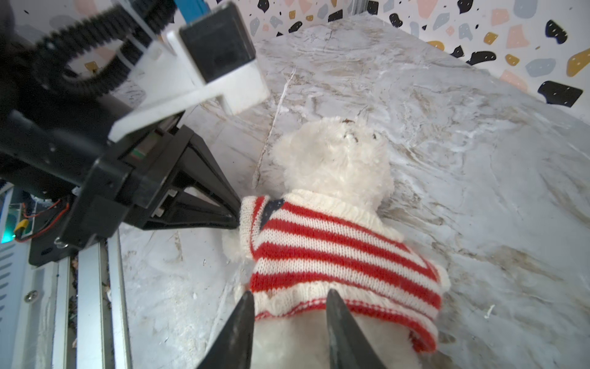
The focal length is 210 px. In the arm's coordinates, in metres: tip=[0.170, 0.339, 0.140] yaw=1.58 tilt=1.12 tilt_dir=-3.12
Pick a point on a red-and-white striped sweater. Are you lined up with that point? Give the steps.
Red-and-white striped sweater: at (318, 244)
Going straight down, the gripper lands at: (289, 311)
Error right in the image ≈ 0.020 m
Error up in the image ≈ 0.038 m
Image right, in the arm's axes = (cos(yaw), sin(yaw)) = (cos(1.58), sin(1.58)) = (-0.009, 1.000)
Image up, in the arm's axes = (-sin(yaw), cos(yaw)) = (-1.000, -0.009)
Move = error right × image right + error up × image up = 0.020 × (-0.009, 1.000) + 0.038 × (-1.000, -0.009) = (-0.038, 0.020) m
Target = tip + move = (0.170, 0.339) + (-0.038, 0.020) = (0.132, 0.359) m
Distance to move = √((-0.038)² + 0.020²) = 0.043 m
Lined up (within 0.02 m)? 0.043 ≥ 0.02, so no
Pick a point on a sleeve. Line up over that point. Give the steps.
Sleeve: at (253, 204)
Going straight down, the gripper lands at: (289, 311)
Error right in the image ≈ -0.030 m
Error up in the image ≈ 0.075 m
Image right, in the arm's axes = (cos(yaw), sin(yaw)) = (cos(1.58), sin(1.58)) = (-0.009, 1.000)
Image up, in the arm's axes = (-sin(yaw), cos(yaw)) = (-1.000, -0.009)
Move = error right × image right + error up × image up = -0.030 × (-0.009, 1.000) + 0.075 × (-1.000, -0.009) = (-0.075, -0.031) m
Target = tip + move = (0.170, 0.339) + (-0.075, -0.031) = (0.095, 0.308) m
Distance to move = √((-0.075)² + (-0.031)²) = 0.081 m
Already lined up (within 0.02 m)? 0.081 ≥ 0.02, so no
